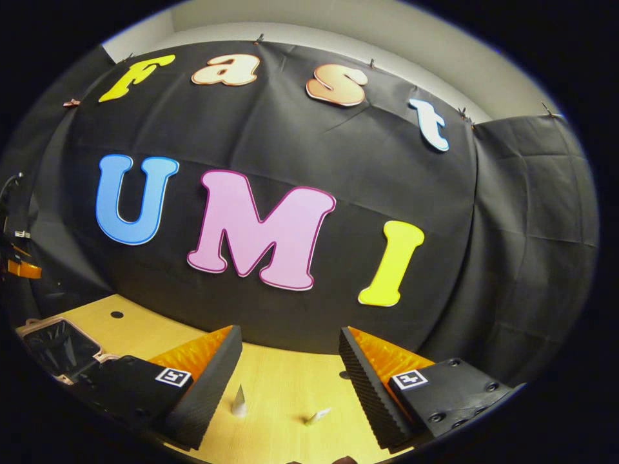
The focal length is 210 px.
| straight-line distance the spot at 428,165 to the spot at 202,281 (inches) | 33 |
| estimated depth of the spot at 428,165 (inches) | 23 |
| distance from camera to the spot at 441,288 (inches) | 25 |
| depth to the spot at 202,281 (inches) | 20 |
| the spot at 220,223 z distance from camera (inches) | 20 |
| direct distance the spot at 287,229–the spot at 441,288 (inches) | 25 |
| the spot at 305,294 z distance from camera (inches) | 22 |
